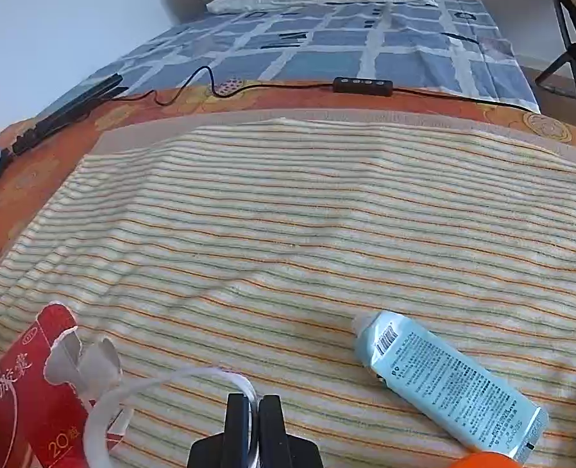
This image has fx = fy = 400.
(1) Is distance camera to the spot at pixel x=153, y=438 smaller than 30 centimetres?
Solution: Yes
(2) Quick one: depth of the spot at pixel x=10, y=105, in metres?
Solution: Roughly 0.696 metres
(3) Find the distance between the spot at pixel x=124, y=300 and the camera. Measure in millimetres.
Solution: Roughly 224 millimetres
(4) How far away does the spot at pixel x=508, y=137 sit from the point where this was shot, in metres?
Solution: Roughly 0.291 metres
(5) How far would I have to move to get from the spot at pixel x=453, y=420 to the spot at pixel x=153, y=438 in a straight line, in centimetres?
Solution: Roughly 13.8 centimetres
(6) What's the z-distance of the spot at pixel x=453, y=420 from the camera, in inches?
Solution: Roughly 5.6 inches
